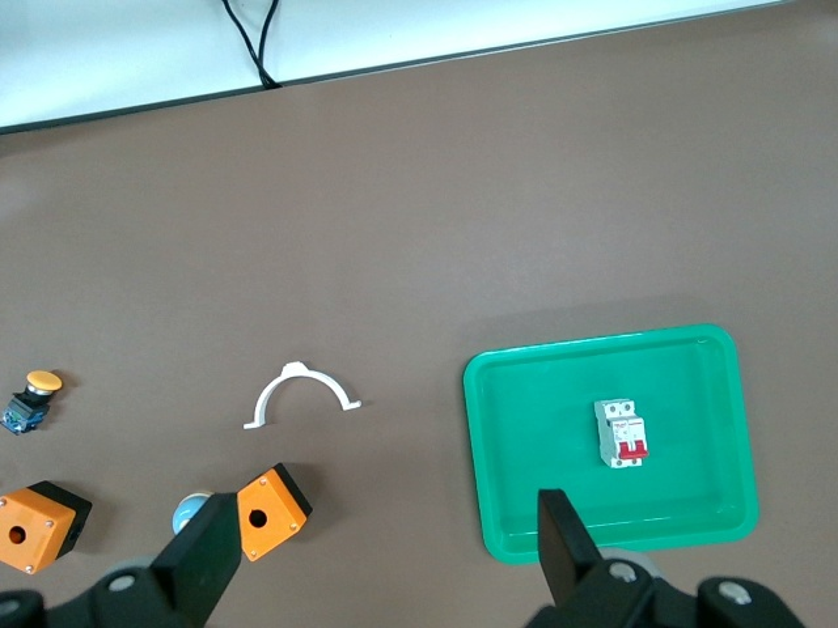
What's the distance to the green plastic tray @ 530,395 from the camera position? That's 25.4 inches.
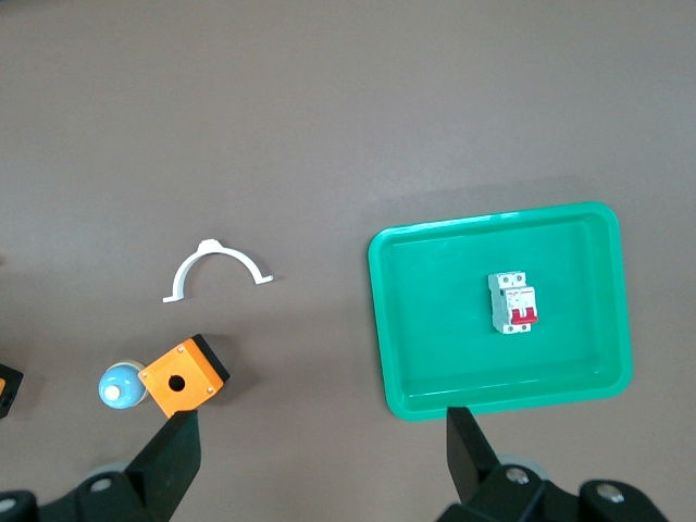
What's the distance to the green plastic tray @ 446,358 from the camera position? That's 23.1 inches.
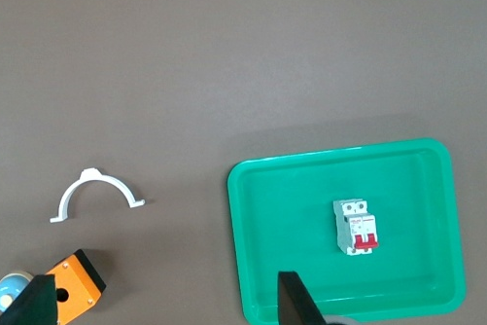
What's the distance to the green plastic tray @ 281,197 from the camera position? That's 23.3 inches.
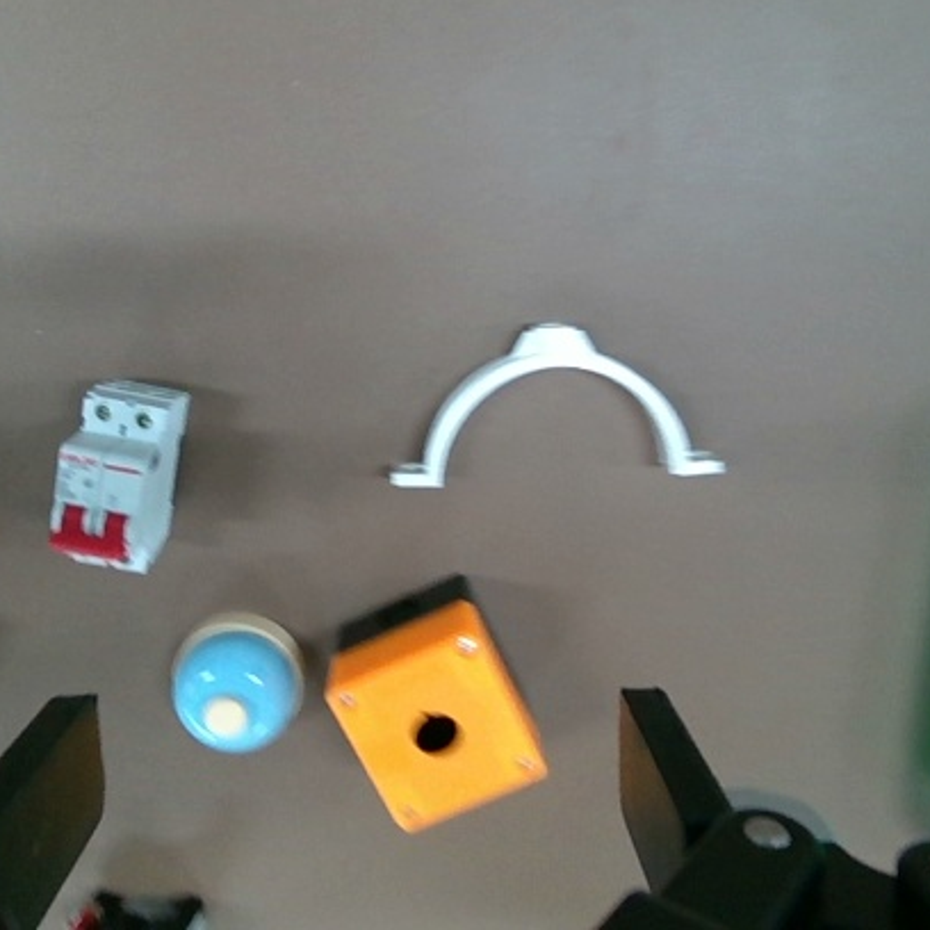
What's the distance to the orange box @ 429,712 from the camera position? That's 15.3 inches.
